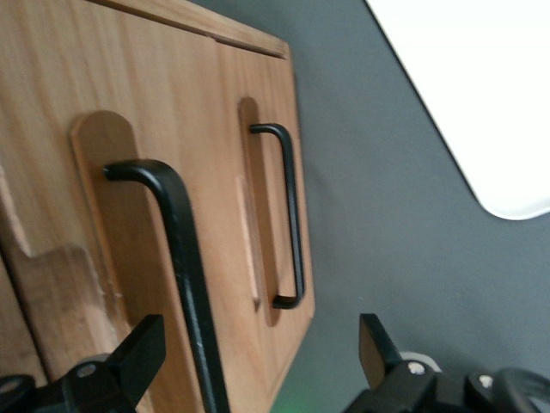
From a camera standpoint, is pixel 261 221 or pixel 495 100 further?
pixel 495 100

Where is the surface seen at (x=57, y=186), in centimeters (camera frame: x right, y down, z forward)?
(-8.4, -0.8, 12.5)

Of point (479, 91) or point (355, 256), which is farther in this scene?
point (355, 256)

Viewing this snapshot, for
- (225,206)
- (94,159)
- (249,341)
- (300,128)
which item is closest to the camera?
(94,159)

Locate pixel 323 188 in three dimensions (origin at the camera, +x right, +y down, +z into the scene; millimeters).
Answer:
(55, -23, 408)

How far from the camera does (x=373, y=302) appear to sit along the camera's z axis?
0.429m

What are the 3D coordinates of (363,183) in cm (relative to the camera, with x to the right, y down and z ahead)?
(9.8, -2.7, 38.7)

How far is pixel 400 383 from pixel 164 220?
0.099m

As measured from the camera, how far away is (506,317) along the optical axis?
14.65 inches

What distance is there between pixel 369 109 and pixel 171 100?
0.793 feet

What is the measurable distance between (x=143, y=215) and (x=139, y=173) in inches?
1.20

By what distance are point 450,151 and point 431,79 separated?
7.5 cm

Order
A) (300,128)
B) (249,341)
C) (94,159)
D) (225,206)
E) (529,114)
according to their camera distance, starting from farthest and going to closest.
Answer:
(300,128)
(529,114)
(249,341)
(225,206)
(94,159)

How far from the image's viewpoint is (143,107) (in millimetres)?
164

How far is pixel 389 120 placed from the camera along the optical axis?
356 millimetres

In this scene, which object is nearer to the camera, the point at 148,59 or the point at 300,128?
the point at 148,59

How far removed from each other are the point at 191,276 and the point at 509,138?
0.330 meters

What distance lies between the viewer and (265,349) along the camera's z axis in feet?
0.997

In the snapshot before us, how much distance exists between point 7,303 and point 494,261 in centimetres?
41.2

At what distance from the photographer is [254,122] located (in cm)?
28.0

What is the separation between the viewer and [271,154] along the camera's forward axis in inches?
12.24

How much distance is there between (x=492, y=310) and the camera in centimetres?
37.5

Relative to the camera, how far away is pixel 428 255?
384mm
